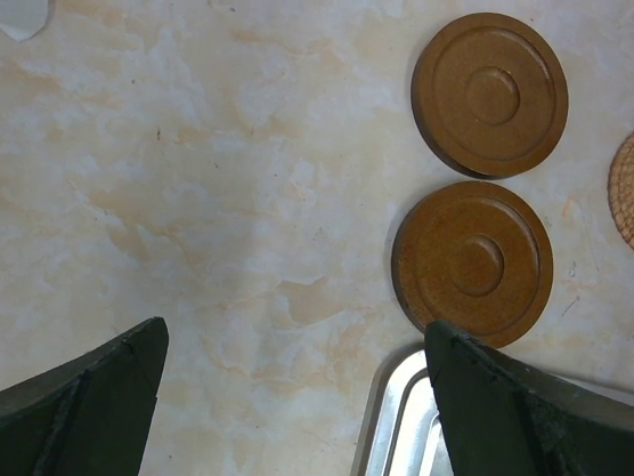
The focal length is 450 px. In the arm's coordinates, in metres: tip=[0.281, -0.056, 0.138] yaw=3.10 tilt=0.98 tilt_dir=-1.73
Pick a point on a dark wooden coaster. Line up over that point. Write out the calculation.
Dark wooden coaster: pixel (471, 256)
Spot straight below the gripper: (262, 325)
Gap right in the picture ≈ 0.135 m
Gap up in the picture ≈ 0.044 m
Picture right, in the arm's axes = (cos(yaw), sin(yaw)) = (cos(3.10), sin(3.10)) = (-0.999, 0.042)
Picture up, in the arm's axes = (-sin(yaw), cos(yaw)) = (-0.042, -0.999)
Move = gap right × picture right + gap up × picture up = 0.135 × (-0.999, 0.042) + 0.044 × (-0.042, -0.999) = (-0.137, -0.038) m
Target = tip + move = (0.281, -0.056) + (-0.137, -0.038) = (0.144, -0.094) m
Length of the move = √((-0.137)² + (-0.038)²) = 0.142 m
Lined up before moving (within 0.02 m)? 0.142 ≥ 0.02, so no
